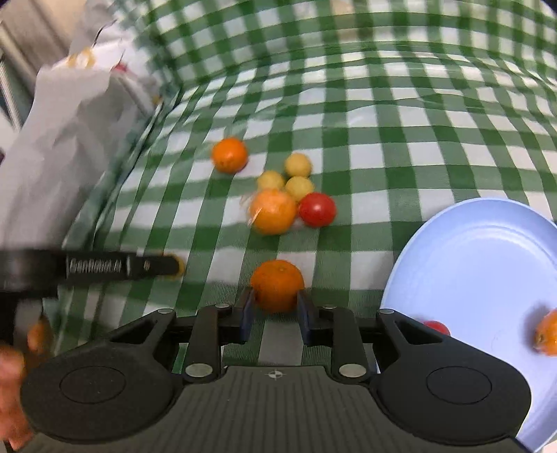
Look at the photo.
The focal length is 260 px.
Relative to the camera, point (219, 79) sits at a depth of 42.9 cm.
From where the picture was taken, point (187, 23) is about 33.9 cm away.
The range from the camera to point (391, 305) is 14.9 cm.
